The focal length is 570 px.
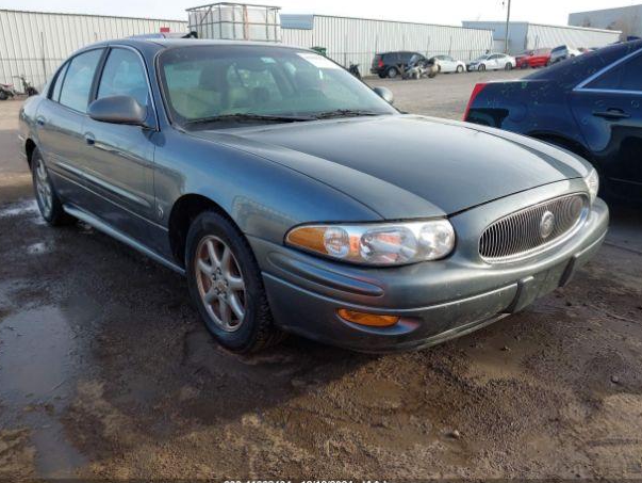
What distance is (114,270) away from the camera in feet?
13.3

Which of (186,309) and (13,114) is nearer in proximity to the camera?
(186,309)

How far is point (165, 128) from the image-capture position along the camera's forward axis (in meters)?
3.10

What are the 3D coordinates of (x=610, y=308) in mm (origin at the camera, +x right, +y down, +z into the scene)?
(1685, 390, 3361)

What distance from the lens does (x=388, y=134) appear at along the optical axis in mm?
3106

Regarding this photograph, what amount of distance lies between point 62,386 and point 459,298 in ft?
6.01

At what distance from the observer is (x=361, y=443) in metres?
2.23

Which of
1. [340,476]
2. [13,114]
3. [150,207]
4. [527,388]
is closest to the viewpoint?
[340,476]

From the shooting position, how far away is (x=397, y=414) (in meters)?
2.41

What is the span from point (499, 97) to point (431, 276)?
138 inches

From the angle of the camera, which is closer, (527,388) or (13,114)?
(527,388)

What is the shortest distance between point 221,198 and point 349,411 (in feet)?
3.56

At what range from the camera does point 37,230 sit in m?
5.05

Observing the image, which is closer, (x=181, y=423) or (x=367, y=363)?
(x=181, y=423)

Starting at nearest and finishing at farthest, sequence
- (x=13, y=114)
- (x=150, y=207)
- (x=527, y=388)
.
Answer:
(x=527, y=388) < (x=150, y=207) < (x=13, y=114)

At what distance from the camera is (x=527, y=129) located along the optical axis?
16.2 ft

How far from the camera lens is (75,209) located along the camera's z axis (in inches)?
175

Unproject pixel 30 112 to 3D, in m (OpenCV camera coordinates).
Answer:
(-2.52, -1.12, 4.95)

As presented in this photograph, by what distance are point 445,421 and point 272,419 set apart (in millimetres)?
711

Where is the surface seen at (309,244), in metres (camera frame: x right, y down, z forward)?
(-0.05, 0.01, 2.26)

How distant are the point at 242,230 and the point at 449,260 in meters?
0.90

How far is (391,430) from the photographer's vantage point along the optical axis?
2308 millimetres

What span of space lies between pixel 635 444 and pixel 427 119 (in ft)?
7.27
